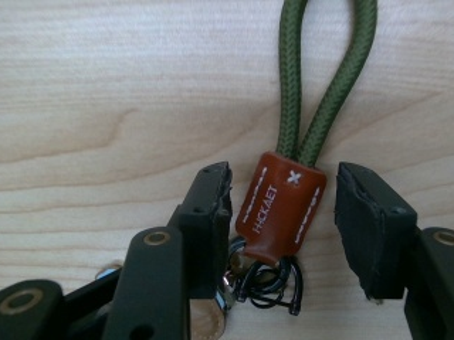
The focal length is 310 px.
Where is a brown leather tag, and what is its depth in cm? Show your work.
Position in the image: (287, 184)
Endpoints: (246, 198), (309, 223)
Size in the image = √((309 − 246)² + (223 − 198)²) = 68 px
Physical size ≈ 2.4 cm
Distance from the camera = focal length × physical size / size in the image = 310 × 2.4 / 68 = 10.9 cm
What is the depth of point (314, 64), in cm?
10.6
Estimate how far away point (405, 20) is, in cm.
10.1
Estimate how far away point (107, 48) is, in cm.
11.0
